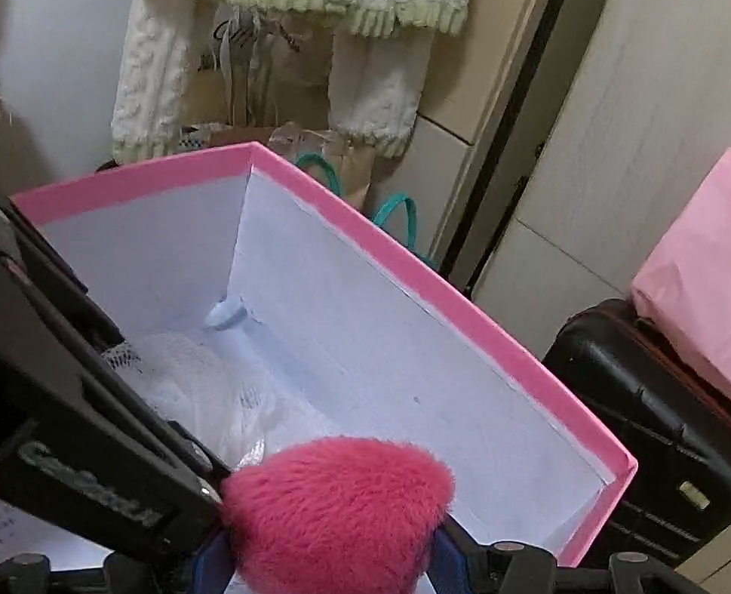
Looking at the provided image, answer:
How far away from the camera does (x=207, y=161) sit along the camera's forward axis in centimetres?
22.9

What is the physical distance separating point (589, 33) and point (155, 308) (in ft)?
2.621

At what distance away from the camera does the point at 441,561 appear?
0.368 feet

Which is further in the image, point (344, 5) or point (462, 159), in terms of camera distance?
point (462, 159)

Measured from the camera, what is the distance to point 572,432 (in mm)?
173

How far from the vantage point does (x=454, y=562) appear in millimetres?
105

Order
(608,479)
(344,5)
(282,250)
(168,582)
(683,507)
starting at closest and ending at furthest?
(168,582) < (608,479) < (282,250) < (683,507) < (344,5)

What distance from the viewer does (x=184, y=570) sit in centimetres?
9.1

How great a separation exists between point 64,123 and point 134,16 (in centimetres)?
66.9

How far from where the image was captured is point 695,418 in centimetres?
61.9

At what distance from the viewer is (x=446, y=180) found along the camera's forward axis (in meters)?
1.127

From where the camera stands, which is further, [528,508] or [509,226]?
[509,226]

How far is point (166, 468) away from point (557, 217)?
877 millimetres

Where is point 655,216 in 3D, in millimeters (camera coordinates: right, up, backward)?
(434, 137, -764)

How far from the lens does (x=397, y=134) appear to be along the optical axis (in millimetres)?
1113

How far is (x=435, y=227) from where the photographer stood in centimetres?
116.2

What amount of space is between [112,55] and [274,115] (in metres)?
0.456

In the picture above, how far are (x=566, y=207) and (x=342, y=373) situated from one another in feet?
2.366

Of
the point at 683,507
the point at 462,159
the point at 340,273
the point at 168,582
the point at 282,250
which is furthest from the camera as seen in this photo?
the point at 462,159

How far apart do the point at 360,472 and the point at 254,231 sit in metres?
0.163

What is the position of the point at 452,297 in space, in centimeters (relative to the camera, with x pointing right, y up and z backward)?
(3.1, 0.0, -19.8)

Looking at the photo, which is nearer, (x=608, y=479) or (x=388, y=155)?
(x=608, y=479)

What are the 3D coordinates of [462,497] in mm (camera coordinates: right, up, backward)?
(40, -79, -214)
